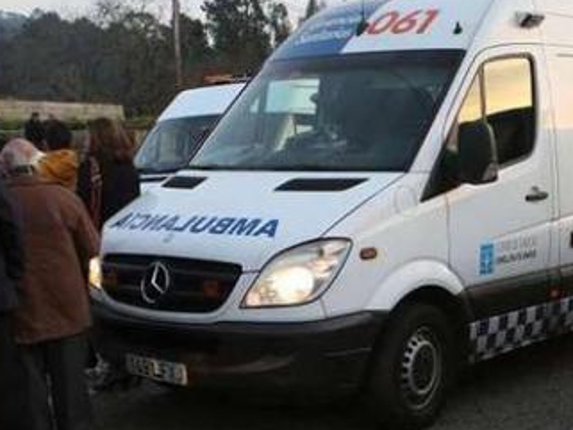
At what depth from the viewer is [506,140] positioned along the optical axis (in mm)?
6466

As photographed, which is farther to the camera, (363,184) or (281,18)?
(281,18)

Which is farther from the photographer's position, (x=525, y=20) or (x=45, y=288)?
(x=525, y=20)

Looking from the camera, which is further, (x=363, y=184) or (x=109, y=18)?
(x=109, y=18)

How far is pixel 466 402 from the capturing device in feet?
21.3

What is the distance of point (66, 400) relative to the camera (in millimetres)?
5871

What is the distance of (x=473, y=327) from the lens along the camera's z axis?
6182mm

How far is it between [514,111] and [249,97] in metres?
1.75

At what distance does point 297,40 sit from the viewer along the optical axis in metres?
7.32

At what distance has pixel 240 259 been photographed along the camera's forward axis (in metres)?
5.47

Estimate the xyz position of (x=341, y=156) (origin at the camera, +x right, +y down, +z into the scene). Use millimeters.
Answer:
(319, -337, 6232)

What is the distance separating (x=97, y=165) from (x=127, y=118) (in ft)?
158

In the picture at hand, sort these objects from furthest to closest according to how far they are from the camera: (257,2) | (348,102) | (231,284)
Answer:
(257,2) → (348,102) → (231,284)

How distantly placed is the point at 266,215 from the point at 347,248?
19.8 inches

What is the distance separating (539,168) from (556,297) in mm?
858

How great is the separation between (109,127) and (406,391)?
2798 millimetres

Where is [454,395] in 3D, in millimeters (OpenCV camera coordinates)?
(1040, 1126, 6669)

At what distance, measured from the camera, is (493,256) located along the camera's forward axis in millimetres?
6257

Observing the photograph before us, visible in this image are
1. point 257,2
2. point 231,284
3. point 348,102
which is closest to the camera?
point 231,284

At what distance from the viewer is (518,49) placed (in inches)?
262

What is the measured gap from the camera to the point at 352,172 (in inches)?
237

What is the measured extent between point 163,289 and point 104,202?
1.75 meters

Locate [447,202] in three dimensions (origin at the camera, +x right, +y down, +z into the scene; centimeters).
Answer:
(88, -7, 594)
